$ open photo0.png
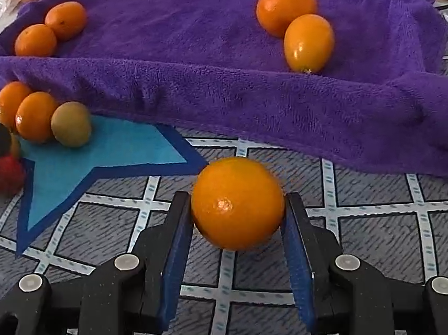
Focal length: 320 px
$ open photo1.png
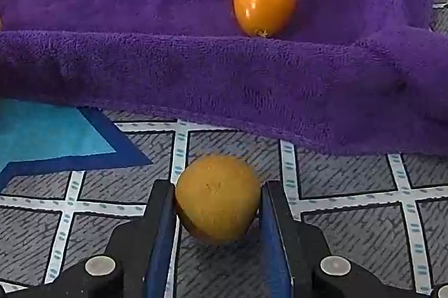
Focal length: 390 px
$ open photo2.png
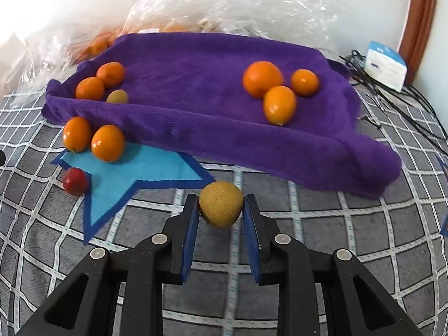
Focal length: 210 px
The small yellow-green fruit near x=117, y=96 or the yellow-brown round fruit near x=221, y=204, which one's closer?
the yellow-brown round fruit
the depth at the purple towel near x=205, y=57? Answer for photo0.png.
about 21.9 centimetres
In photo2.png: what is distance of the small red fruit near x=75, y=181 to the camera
about 13.3 centimetres
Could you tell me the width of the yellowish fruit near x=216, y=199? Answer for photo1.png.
about 2.4 centimetres
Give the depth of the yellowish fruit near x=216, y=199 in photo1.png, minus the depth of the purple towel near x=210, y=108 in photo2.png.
-10.0 centimetres
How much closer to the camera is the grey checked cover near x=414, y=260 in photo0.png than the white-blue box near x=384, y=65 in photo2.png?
15.5 centimetres
